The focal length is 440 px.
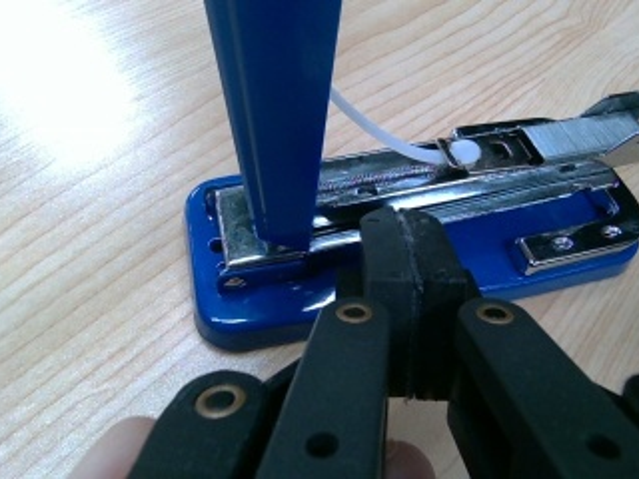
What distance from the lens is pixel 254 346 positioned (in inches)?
4.27

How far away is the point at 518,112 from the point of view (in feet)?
0.56

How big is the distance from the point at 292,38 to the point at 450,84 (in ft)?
0.43

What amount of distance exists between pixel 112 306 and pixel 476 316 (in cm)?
9.1

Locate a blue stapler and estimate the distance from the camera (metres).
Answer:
(550,214), 0.122 metres

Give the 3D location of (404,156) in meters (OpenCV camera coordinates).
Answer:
(0.021, -0.021, 0.106)

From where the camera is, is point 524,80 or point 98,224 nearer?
point 98,224

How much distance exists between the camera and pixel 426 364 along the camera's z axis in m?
0.08

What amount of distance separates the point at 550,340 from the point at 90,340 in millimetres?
103

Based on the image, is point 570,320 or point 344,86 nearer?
point 570,320

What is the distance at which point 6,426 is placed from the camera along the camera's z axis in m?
0.10

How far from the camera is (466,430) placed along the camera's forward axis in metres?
0.07

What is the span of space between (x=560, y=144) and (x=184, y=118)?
0.12 m

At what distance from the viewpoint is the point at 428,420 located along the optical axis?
102 millimetres

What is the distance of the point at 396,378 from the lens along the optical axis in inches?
3.10

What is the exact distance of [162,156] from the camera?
0.15 meters

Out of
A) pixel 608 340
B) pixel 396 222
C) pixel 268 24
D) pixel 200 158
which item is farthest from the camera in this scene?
pixel 200 158

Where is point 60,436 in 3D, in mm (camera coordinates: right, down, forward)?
(-56, 43, 98)
